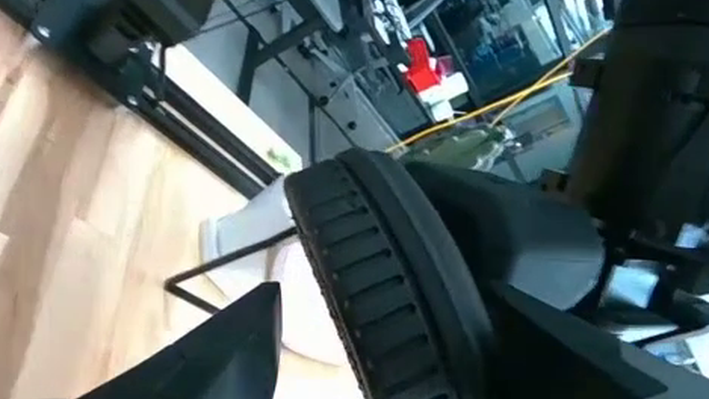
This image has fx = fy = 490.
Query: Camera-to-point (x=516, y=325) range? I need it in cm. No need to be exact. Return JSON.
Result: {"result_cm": 9}
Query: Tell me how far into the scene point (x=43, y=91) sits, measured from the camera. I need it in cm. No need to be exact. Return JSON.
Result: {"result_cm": 48}
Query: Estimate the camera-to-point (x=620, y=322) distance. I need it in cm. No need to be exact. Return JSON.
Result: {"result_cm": 16}
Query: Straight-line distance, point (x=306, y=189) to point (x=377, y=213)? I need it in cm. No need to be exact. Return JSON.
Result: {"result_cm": 2}
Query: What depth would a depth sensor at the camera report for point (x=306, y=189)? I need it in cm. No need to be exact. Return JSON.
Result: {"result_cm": 11}
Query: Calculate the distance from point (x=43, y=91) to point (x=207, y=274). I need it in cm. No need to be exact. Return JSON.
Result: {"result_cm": 26}
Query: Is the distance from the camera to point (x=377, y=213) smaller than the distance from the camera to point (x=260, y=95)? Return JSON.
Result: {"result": true}
